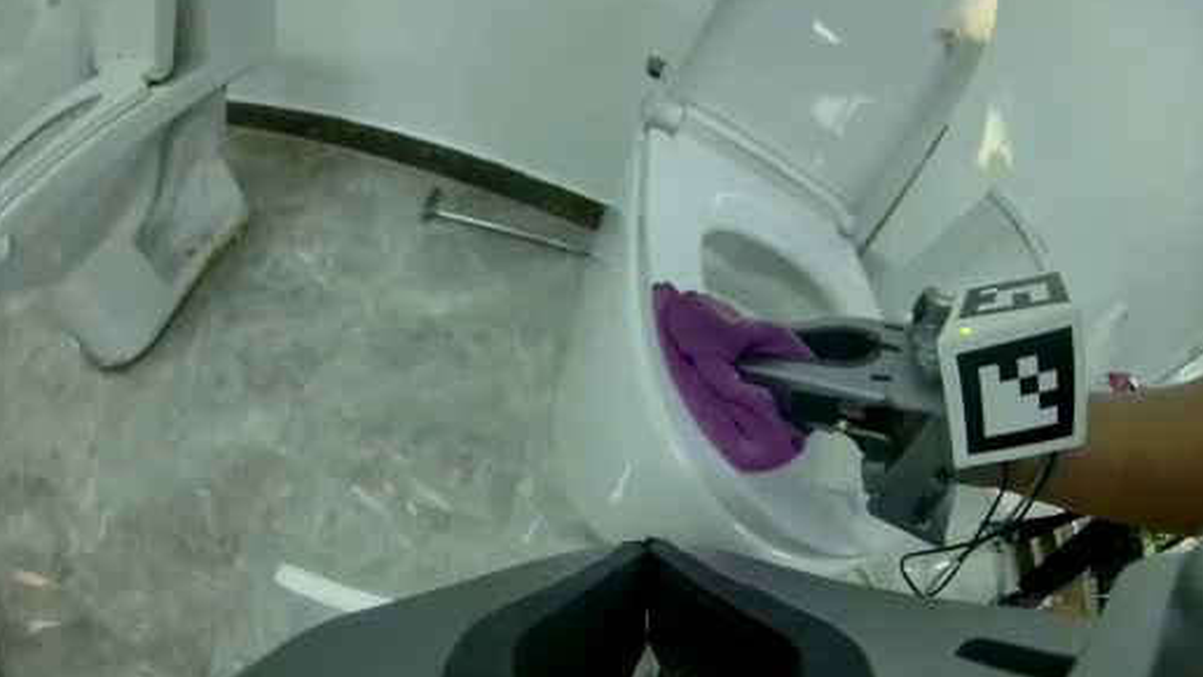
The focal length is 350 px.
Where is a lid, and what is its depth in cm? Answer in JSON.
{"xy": [834, 55], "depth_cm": 36.6}
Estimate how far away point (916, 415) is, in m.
0.144
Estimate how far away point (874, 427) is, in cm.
17.3
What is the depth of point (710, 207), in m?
0.386
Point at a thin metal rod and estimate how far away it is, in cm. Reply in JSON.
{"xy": [431, 209], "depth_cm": 79.8}
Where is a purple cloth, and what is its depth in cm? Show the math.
Location: (703, 338)
Edge pixels: (703, 429), (747, 320)
Apparent size = sqrt((747 - 703)**2 + (429 - 320)**2) = 118 px
True size ~ 7.3 cm
Distance = focal length * true size / apparent size = 350 * 7.3 / 118 = 21.7 cm
